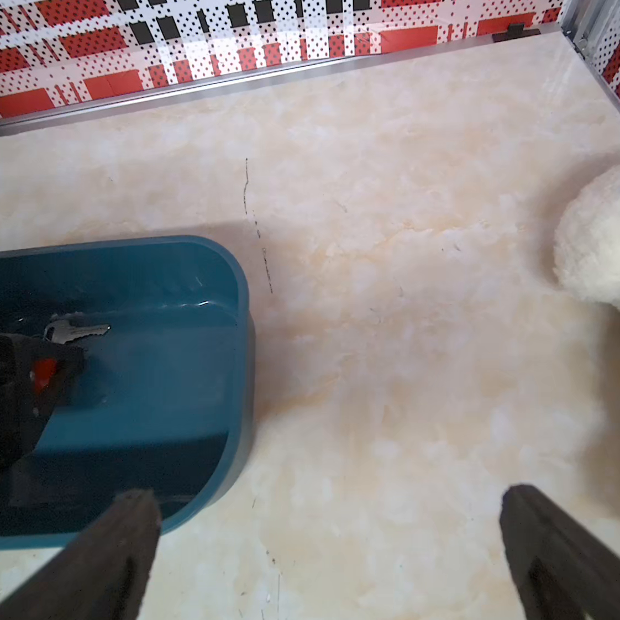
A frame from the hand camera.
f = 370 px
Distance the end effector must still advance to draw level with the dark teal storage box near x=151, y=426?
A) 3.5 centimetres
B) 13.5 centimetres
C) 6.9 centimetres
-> B
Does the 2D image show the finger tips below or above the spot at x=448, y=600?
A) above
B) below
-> A
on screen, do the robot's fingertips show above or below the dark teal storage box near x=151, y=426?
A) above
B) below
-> B
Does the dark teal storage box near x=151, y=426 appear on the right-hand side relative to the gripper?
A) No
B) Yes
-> A
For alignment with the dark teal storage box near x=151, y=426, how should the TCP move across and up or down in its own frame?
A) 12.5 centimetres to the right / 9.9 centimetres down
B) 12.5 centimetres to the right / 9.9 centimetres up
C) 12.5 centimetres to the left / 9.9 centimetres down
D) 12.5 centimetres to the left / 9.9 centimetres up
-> C
